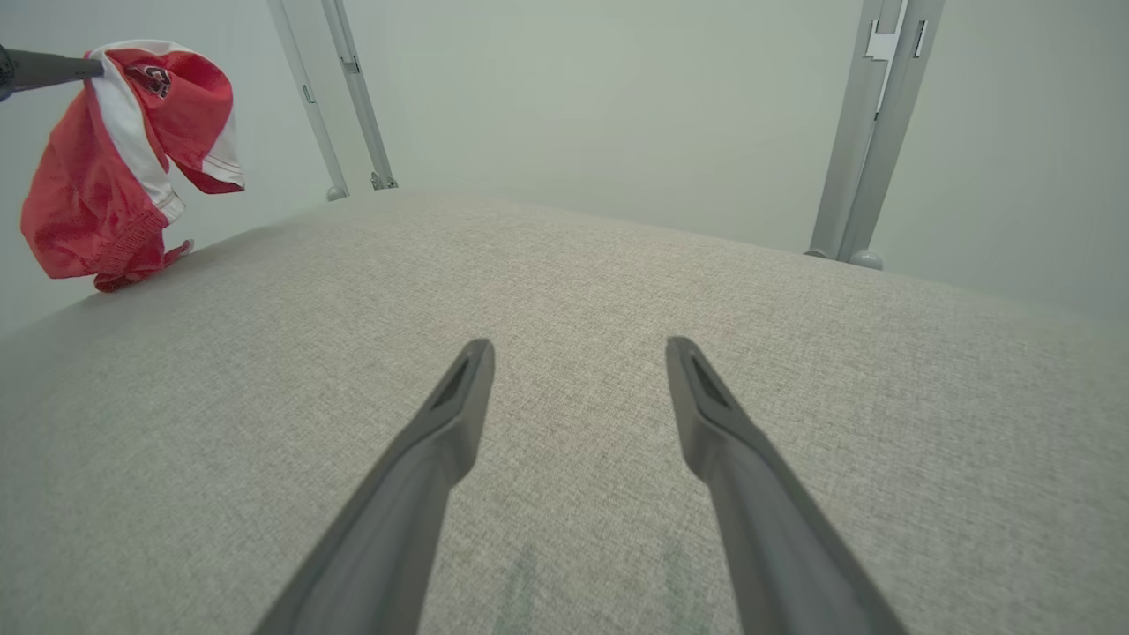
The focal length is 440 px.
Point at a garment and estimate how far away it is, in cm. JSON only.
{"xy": [107, 186], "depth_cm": 32.7}
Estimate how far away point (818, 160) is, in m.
0.540
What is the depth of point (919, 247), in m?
0.526
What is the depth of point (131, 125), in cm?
31.8
